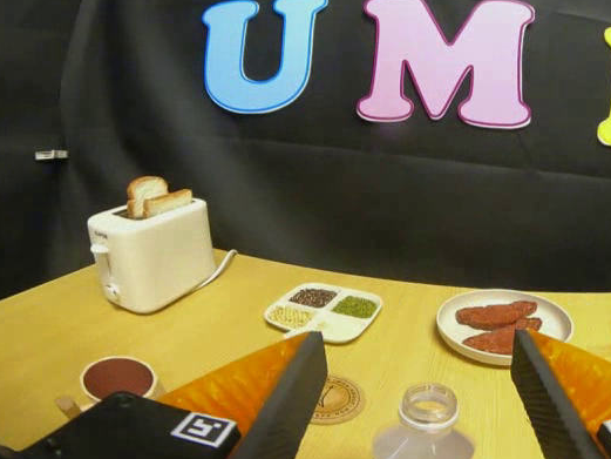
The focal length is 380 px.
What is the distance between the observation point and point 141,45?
0.872 m

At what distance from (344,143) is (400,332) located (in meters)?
0.437

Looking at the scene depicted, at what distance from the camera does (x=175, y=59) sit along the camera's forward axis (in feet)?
2.754

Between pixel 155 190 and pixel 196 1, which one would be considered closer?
pixel 155 190

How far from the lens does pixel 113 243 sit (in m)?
0.522

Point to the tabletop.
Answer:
(19, 346)

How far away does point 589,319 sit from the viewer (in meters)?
0.459

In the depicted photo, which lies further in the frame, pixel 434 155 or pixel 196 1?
pixel 196 1

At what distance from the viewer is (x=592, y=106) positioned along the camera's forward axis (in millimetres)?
545

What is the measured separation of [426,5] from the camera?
23.85 inches

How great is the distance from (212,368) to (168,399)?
1.252 feet

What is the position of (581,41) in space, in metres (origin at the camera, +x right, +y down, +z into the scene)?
(0.510, -0.416, 0.513)

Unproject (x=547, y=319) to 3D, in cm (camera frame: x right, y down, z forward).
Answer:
(33.4, 16.5, 46.5)

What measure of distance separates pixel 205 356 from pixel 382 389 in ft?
0.764

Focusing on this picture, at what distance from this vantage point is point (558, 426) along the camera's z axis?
74 millimetres

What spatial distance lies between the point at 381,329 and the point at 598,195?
52.5 cm

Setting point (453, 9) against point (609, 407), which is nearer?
point (609, 407)

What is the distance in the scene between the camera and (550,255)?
66.0 cm
